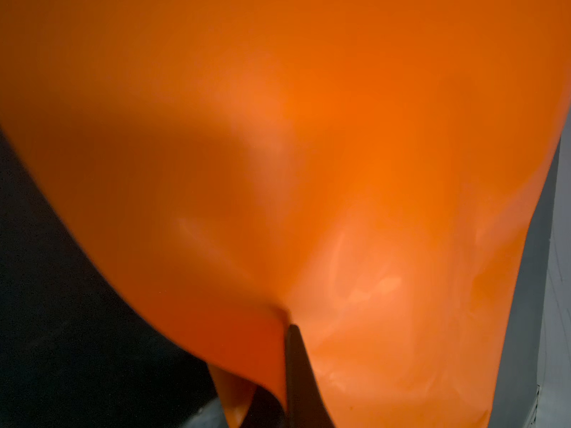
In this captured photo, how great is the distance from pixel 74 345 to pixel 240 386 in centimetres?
4.9

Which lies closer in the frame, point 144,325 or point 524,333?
point 144,325

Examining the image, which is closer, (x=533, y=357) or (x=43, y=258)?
(x=43, y=258)

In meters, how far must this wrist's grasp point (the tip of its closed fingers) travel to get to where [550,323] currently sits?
0.609

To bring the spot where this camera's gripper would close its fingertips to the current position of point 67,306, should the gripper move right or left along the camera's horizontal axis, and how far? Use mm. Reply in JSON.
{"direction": "left", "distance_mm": 54}

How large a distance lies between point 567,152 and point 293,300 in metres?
0.527

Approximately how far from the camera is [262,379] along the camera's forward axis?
70 mm

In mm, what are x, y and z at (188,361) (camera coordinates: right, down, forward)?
(-33, 46, 82)

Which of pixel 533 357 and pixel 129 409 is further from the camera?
pixel 533 357

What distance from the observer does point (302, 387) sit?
66 mm

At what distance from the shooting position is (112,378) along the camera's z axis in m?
0.070

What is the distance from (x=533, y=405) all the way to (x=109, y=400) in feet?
2.320

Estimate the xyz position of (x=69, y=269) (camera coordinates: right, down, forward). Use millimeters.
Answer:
(-55, 13, 61)

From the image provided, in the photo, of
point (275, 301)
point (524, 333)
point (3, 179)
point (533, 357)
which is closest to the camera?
point (3, 179)

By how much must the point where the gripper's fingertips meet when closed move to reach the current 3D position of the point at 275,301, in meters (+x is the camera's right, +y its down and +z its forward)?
(-0.003, -0.015, 0.002)

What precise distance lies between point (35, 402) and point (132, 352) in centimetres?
2.1

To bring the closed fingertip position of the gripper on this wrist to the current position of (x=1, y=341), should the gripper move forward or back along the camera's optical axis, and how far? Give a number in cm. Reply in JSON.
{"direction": "back", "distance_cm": 4.0}

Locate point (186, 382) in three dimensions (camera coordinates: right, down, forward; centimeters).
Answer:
(-3.3, 5.3, 8.2)

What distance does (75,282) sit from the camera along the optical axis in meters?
0.062

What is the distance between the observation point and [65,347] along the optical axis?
6.3 cm

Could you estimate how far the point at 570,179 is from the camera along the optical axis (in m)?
0.385

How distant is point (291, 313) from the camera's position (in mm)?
103

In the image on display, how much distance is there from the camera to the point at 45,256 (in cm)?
5.8

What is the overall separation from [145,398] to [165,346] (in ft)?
0.048

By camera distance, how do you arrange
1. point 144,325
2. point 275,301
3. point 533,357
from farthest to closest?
point 533,357
point 275,301
point 144,325

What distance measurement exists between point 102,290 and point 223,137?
51 mm

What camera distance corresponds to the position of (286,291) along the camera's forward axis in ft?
0.325
